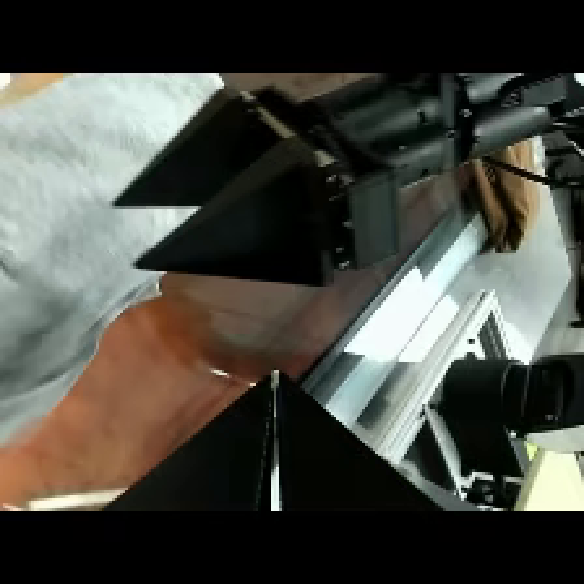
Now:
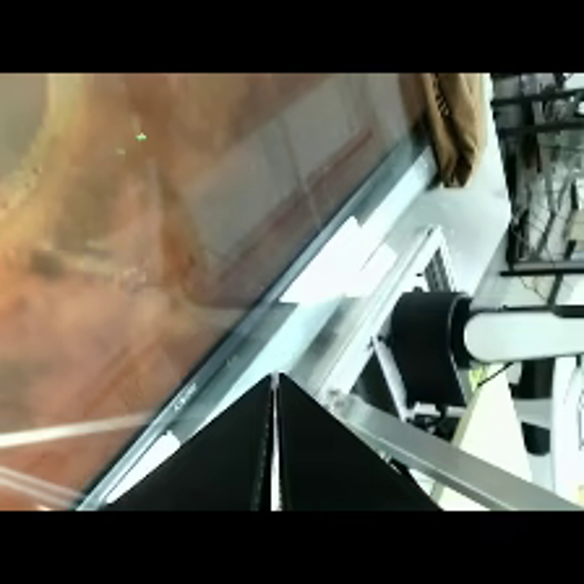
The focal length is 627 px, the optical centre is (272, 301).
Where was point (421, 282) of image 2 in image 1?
[473, 348]
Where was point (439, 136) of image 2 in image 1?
[488, 204]
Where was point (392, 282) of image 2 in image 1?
[444, 348]
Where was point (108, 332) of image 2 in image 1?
[165, 408]
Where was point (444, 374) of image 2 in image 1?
[499, 442]
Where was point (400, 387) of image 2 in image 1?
[454, 455]
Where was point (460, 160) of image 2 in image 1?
[511, 225]
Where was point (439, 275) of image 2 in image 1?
[493, 339]
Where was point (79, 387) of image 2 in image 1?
[139, 460]
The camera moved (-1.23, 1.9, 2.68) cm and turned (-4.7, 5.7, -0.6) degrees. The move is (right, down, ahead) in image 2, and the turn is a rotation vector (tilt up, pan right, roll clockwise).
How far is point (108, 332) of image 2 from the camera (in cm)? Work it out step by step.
Same point in image 1: (165, 408)
Lens distortion: small
Without the rotation = (165, 408) rotated by (4.7, -5.7, 0.6) degrees = (100, 356)
Parallax in y = 356 - 332 = 24 px
Pixels from centre = 356 - 301 = 55 px
Depth = (focal length * move down - pixels from centre * move ahead) / parallax = (627 * 1.9 - 55 * 2.68) / 24 = (1191.3 - 147.4) / 24 = 1043.9 / 24 = 43.5 cm
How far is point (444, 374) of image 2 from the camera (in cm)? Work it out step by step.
Same point in image 1: (499, 442)
Lens distortion: small
Without the rotation = (499, 442) rotated by (4.7, -5.7, 0.6) degrees = (427, 387)
Parallax in x = 427 - 444 = -17 px
Pixels from centre = 427 - 272 = 155 px
Depth = (focal length * move right - pixels from centre * move ahead) / parallax = (627 * (-1.23) - 155 * 2.68) / (-17) = (-771.21 - 415.4) / (-17) = -1186.61 / (-17) = 69.8 cm
